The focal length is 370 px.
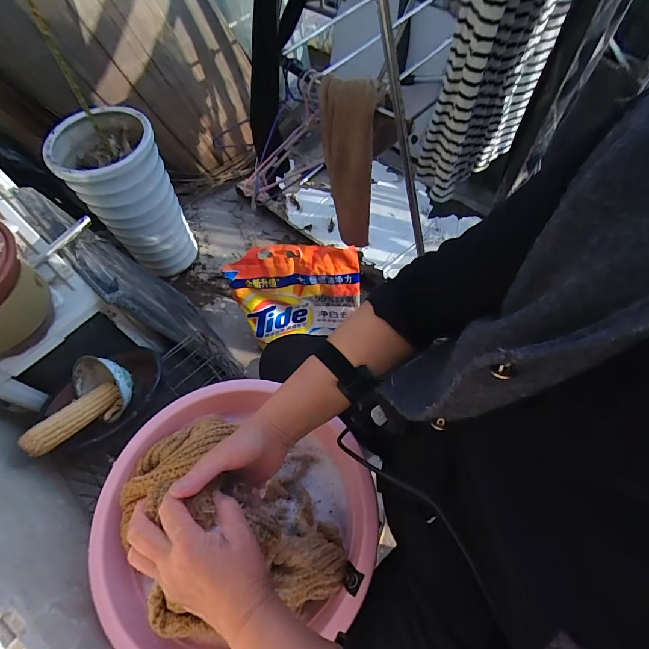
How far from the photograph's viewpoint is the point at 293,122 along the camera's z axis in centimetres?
153.3

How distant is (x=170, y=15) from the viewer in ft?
3.87

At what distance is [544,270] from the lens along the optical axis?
0.23 m

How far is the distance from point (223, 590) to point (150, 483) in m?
0.19

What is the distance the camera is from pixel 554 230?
215 millimetres

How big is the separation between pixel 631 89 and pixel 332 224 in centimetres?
91.6

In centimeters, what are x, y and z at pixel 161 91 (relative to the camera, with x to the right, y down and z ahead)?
(-53.1, -75.0, 124.5)

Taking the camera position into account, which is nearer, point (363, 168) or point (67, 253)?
point (67, 253)

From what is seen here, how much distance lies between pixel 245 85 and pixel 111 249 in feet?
2.92

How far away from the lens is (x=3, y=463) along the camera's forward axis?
0.57m

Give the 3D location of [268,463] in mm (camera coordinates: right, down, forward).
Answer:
(-60, 150, 389)

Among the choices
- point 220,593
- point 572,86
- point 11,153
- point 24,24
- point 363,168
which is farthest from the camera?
point 11,153

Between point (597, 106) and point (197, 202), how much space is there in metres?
1.34

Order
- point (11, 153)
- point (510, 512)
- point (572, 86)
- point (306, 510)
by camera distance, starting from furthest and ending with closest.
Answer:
1. point (11, 153)
2. point (572, 86)
3. point (306, 510)
4. point (510, 512)

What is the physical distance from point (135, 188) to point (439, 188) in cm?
79.6

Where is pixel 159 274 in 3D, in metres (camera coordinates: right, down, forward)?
(-0.584, -0.171, 1.322)

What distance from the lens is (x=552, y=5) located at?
66.4 cm

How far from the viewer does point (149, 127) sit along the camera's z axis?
102.7cm

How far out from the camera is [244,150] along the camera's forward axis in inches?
59.05

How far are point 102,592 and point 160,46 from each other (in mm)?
1403

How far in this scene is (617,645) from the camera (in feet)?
0.58

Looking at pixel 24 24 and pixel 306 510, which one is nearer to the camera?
pixel 306 510

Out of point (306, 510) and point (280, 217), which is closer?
point (306, 510)
